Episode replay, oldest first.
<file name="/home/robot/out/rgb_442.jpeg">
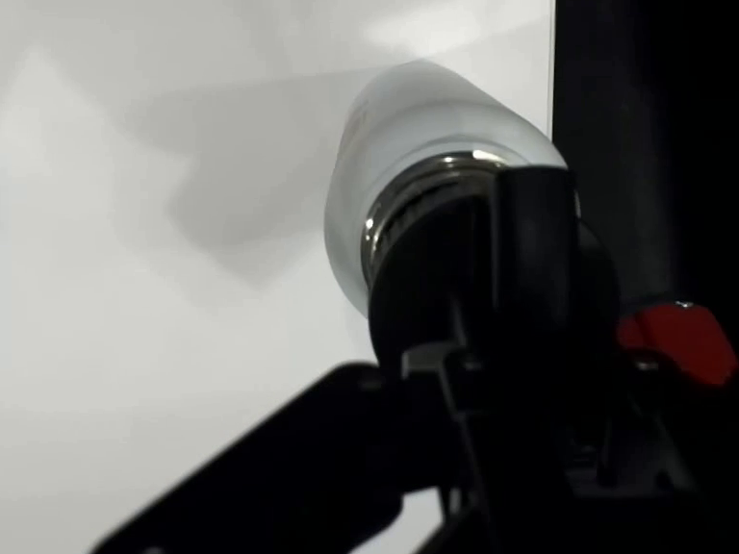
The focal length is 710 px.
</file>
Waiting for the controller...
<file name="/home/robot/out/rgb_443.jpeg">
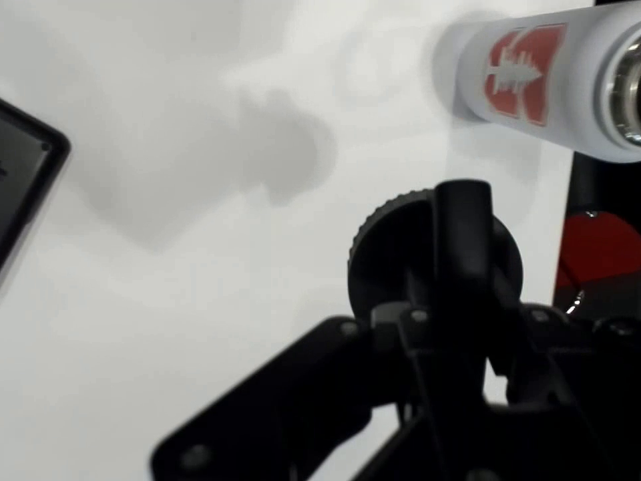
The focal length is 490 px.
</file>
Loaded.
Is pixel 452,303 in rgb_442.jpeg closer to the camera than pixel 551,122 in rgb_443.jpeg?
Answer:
Yes
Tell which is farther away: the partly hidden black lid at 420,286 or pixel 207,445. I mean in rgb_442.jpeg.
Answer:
pixel 207,445
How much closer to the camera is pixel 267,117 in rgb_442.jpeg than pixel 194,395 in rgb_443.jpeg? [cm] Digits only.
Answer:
13.6
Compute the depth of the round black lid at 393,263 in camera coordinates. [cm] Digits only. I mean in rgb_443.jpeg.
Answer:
18.6
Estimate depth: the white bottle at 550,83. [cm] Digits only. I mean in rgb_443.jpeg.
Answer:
27.9
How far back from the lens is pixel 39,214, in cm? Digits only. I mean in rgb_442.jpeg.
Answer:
45.2
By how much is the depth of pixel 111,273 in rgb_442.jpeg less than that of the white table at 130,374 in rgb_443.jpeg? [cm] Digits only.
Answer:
8.4
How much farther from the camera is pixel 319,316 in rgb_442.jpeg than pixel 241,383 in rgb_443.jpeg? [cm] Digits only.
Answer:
37.8
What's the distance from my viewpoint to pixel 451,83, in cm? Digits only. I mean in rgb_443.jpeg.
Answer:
45.8
